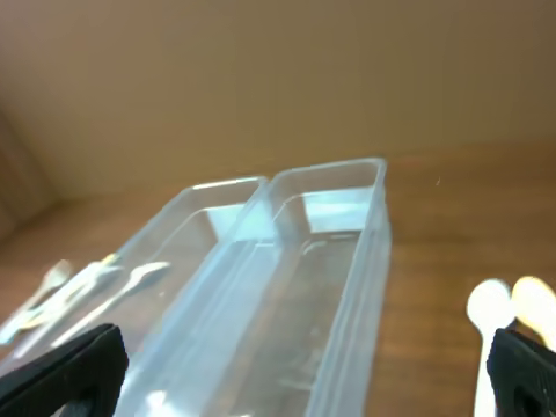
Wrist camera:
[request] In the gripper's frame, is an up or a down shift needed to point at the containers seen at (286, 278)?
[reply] down
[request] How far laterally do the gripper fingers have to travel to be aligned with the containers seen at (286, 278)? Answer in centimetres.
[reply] left 2.5 centimetres
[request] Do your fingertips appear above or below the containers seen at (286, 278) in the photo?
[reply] below
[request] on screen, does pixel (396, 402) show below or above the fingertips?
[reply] below
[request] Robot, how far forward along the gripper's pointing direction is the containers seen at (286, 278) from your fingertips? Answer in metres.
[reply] around 0.282 metres
